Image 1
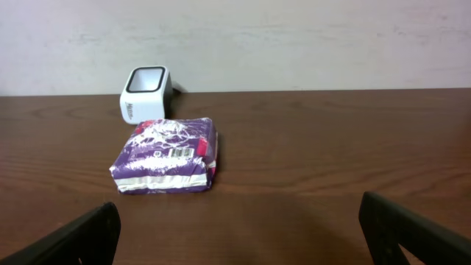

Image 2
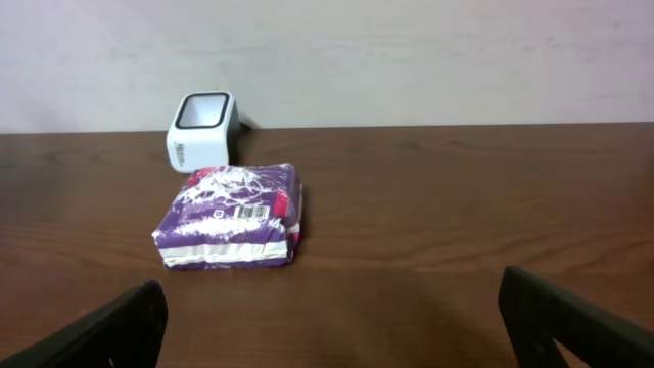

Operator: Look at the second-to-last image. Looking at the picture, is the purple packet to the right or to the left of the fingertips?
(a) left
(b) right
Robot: (a) left
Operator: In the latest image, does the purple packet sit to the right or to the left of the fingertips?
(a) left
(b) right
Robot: (a) left
